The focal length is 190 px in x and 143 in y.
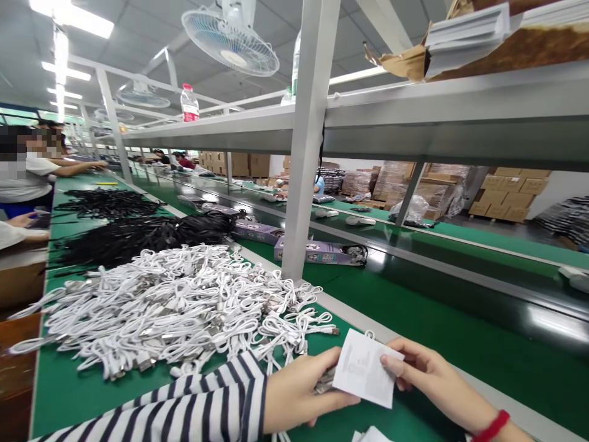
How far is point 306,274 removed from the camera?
0.577 m

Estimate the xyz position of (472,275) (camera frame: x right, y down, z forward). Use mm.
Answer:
(558, 228, 522)

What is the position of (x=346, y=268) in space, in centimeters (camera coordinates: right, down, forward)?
(16.2, 19.3, 57.8)

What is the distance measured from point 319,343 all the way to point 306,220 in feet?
0.950

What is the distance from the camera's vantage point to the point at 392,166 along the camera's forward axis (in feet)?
15.667

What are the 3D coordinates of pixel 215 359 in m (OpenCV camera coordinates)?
(-0.113, 0.271, 0.307)

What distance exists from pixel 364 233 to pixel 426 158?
585 millimetres

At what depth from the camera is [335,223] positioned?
101.7cm

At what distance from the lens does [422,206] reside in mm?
887

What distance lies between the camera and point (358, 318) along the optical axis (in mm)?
361

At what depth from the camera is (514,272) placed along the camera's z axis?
575 millimetres

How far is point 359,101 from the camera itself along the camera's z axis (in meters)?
0.286

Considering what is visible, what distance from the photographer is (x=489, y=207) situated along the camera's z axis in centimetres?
402.1

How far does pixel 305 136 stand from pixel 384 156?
903 mm

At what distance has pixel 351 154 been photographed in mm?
1088
